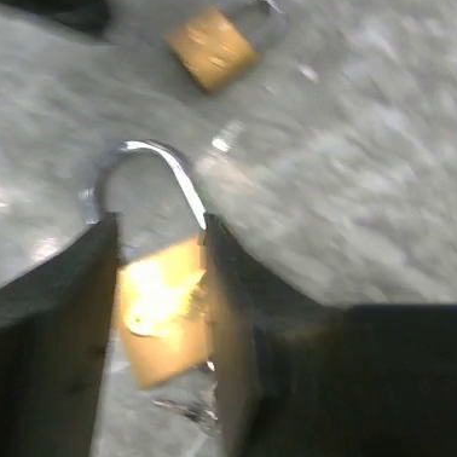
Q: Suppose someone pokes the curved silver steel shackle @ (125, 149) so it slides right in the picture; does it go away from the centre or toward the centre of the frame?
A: Toward the centre.
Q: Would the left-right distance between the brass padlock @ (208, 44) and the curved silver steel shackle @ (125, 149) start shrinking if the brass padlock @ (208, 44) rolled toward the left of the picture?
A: Yes.
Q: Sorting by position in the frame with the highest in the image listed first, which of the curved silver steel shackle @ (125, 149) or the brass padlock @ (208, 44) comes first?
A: The brass padlock.
